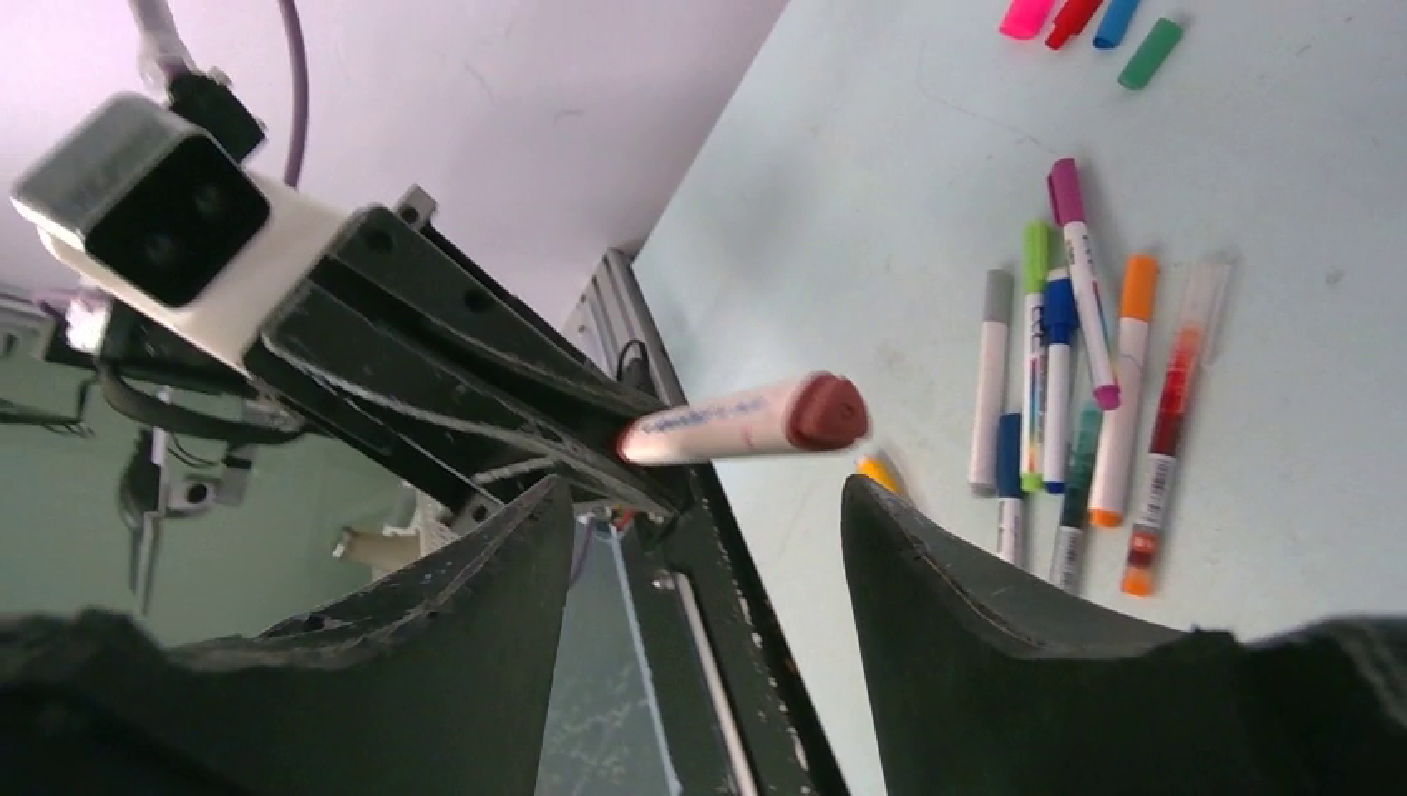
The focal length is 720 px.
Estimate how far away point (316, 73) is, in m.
0.67
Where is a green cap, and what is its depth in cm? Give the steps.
Pixel: (1037, 231)
Endpoints: (1036, 221), (1036, 291)
Size in pixels = 291 - 221 = 70 px
True size: about 3.7 cm
Depth = focal length * true size / size in pixels = 720 * 3.7 / 70 = 38.1 cm
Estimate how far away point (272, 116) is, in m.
0.68
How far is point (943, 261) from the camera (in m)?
0.42
